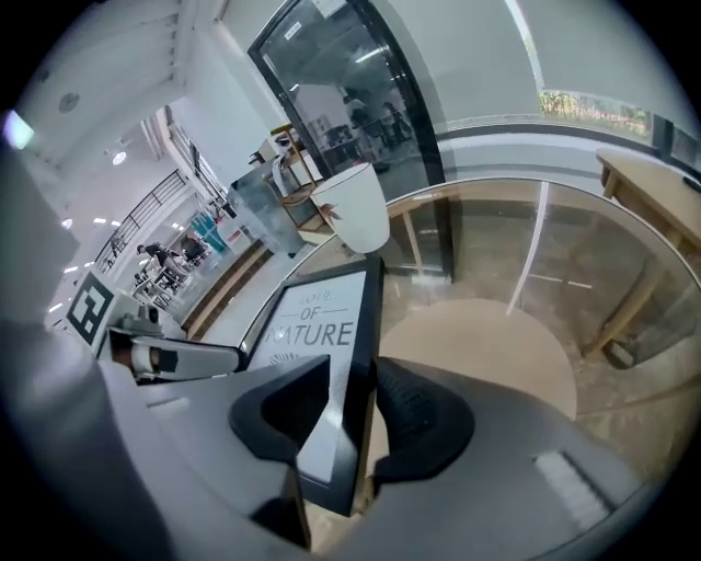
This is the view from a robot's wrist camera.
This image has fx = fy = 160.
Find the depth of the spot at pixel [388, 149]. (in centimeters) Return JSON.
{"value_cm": 35.8}
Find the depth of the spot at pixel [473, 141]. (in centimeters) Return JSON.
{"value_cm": 54.5}
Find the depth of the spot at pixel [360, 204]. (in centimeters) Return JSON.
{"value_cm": 15.3}
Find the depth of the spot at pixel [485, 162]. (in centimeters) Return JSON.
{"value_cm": 55.3}
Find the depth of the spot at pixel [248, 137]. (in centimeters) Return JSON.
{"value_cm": 120.4}
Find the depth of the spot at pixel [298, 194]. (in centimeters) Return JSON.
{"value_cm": 91.8}
